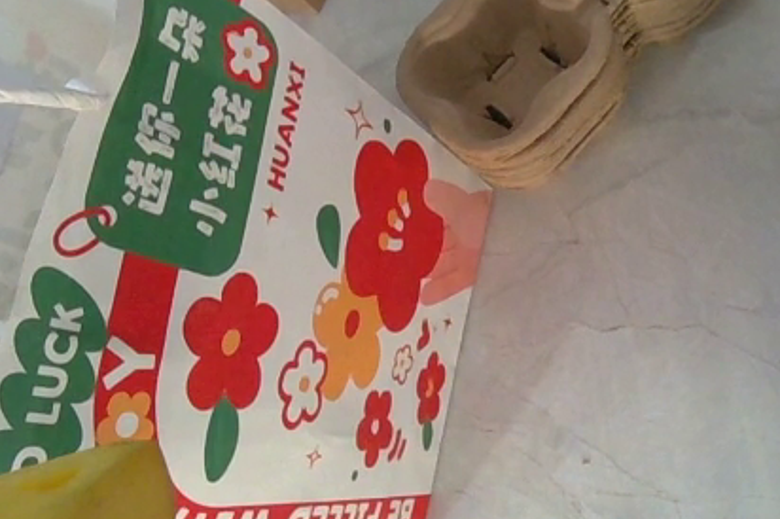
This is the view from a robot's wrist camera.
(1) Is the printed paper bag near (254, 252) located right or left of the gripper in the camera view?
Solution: left
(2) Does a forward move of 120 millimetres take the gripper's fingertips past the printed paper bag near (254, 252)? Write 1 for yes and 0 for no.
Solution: 0
